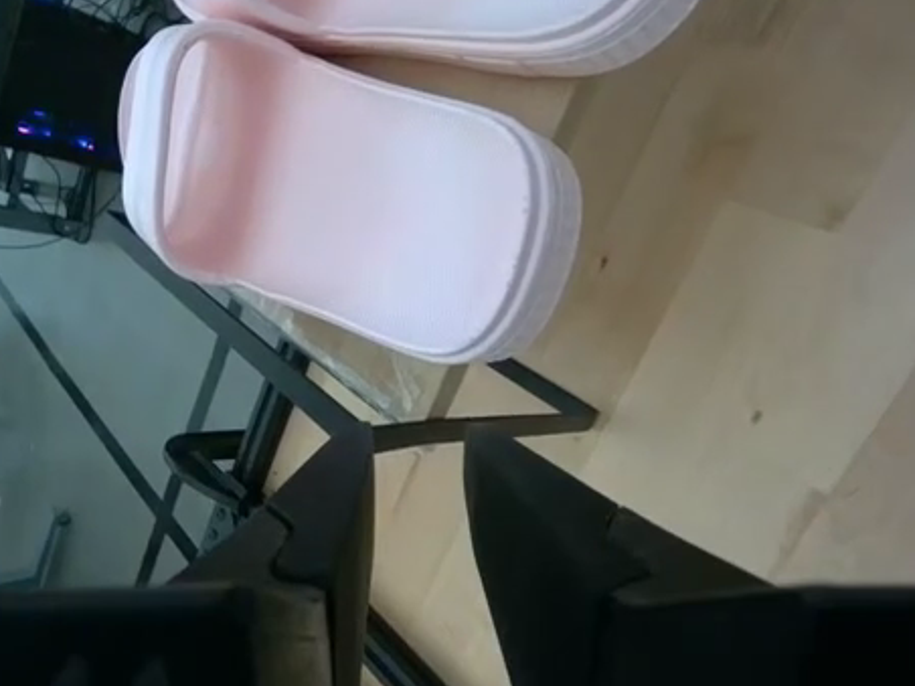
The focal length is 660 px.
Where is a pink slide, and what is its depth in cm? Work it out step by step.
Location: (343, 193)
Endpoints: (301, 308), (380, 81)
Apparent span = √((380 − 301)² + (308 − 81)²) = 240 px
Real span ≈ 8.1 cm
Distance from the camera = focal length × real span / apparent span = 660 × 8.1 / 240 = 22.3 cm
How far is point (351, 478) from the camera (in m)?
0.08
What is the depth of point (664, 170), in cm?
32.3
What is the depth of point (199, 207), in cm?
24.7
